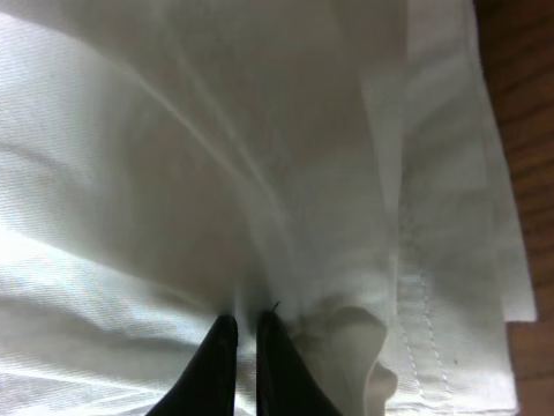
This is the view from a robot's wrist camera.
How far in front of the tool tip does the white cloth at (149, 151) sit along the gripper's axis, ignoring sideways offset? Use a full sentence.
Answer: The axial distance from the jaws to the white cloth at (149, 151) is 8 millimeters.
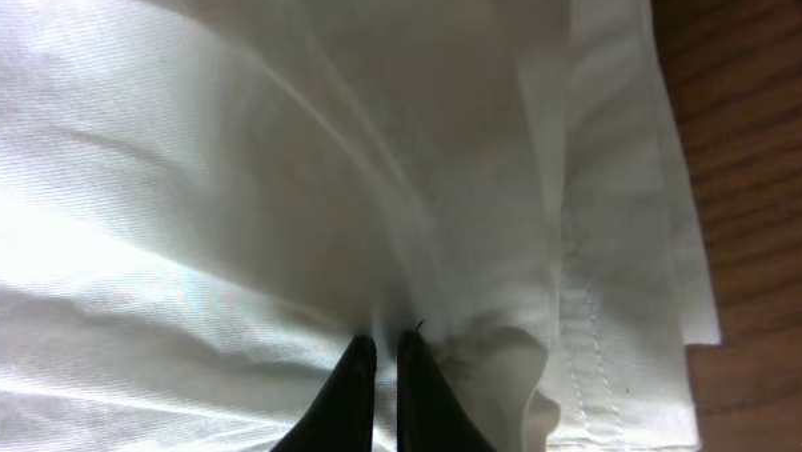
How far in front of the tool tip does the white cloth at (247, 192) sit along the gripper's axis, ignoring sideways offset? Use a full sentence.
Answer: The axial distance from the jaws to the white cloth at (247, 192) is 7 millimeters.
